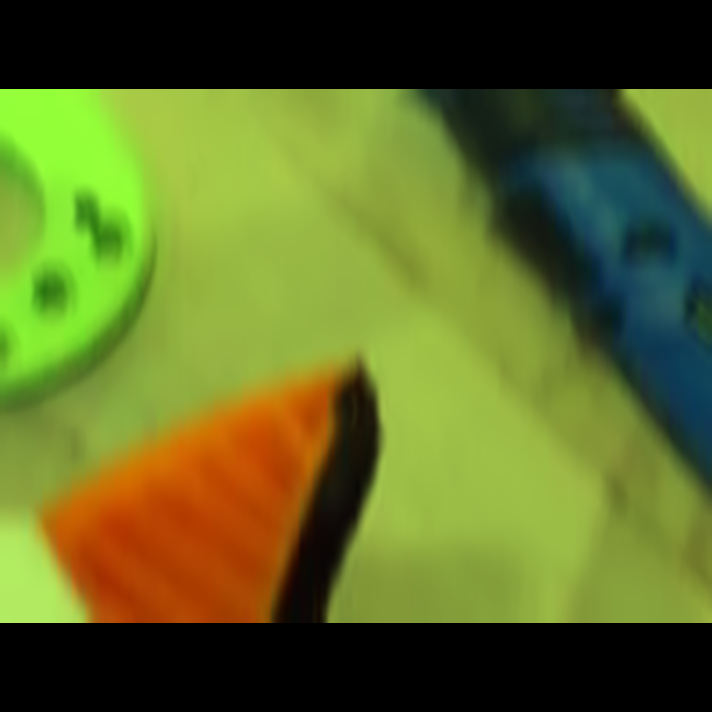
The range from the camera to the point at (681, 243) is 360 millimetres.
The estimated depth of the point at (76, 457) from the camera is 353 millimetres.
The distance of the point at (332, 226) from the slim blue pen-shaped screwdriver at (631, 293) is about 87 millimetres.
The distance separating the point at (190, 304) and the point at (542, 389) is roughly 103 millimetres.
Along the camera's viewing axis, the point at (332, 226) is 377 millimetres out.
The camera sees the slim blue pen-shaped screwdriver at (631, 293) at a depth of 359 millimetres.
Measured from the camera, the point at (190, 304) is 365 millimetres away.
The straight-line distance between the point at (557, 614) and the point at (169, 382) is 128 millimetres.
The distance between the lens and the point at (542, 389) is 387 millimetres.
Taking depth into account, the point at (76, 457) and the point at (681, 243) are 171 millimetres apart.
